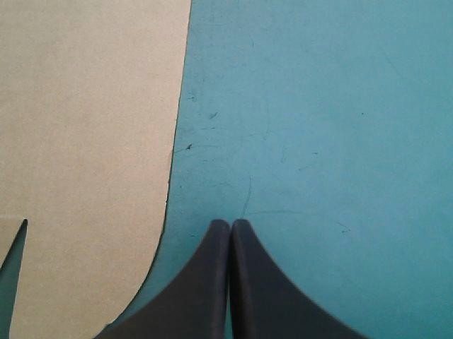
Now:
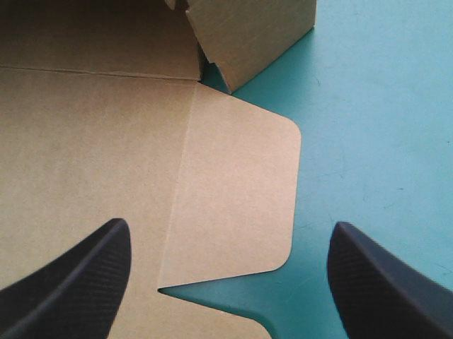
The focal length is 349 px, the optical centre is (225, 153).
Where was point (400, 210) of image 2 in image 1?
[313, 173]
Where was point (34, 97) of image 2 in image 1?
out of view
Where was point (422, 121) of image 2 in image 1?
[343, 92]
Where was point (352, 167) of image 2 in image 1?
[275, 130]
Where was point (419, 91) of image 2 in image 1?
[343, 63]
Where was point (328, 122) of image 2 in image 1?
[257, 83]
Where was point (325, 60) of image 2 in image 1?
[261, 20]
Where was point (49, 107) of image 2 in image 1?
out of view
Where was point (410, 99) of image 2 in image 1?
[335, 70]
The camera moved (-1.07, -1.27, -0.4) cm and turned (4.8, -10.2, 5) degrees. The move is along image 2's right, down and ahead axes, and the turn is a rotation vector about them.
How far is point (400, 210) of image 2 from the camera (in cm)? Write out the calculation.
Match in image 1: (313, 173)
Lens distortion: small
Corrected for the turn = (313, 173) rotated by (-4.8, 10.2, -5) degrees = (387, 194)
Parallax in y = 194 − 210 = -16 px
Pixels from centre = 194 − 153 = 41 px
Depth = (focal length × move down − pixels from centre × move ahead) / parallax = (349 × (-1.27) − 41 × (-0.4)) / (-16) = (-443.23 − (-16.4)) / (-16) = -426.83 / (-16) = 26.7 cm
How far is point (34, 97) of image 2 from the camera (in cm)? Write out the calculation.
Match in image 1: out of view, so can't triangulate
Depth ≈ 34.3 cm
